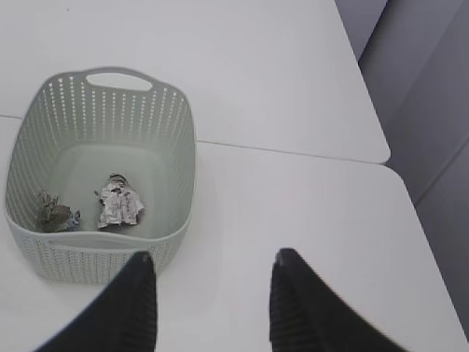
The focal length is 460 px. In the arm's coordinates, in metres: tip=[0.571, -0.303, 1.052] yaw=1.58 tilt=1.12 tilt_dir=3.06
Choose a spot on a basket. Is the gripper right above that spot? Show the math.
Basket: at (94, 251)
Spot straight below the gripper: below the picture
Offset right in the picture ≈ -0.048 m
Offset up in the picture ≈ 0.123 m
Picture right, in the arm's axes = (cos(yaw), sin(yaw)) = (cos(1.58), sin(1.58)) = (-0.009, 1.000)
Picture up, in the arm's axes = (-sin(yaw), cos(yaw)) = (-1.000, -0.009)
Move = offset right × picture right + offset up × picture up = -0.048 × (-0.009, 1.000) + 0.123 × (-1.000, -0.009) = (-0.123, -0.049) m
New position = tip + move = (0.571, -0.303) + (-0.123, -0.049) = (0.448, -0.352) m
Distance to move = √((-0.123)² + (-0.049)²) = 0.132 m
Lined up (within 0.02 m)? 0.132 ≥ 0.02, so no
